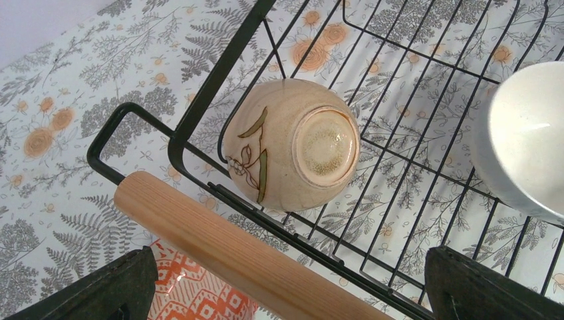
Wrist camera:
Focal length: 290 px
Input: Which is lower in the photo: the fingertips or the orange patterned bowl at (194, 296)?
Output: The orange patterned bowl at (194, 296)
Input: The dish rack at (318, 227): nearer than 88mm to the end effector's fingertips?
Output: No
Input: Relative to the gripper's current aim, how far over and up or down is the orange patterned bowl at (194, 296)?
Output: 89mm left, 164mm down
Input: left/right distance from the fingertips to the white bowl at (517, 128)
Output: 190mm right
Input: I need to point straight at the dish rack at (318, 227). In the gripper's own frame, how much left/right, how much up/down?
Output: 31mm right, 111mm down
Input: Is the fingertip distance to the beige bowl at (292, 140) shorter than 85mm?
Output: No
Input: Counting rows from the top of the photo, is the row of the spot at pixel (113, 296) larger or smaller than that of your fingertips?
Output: Larger
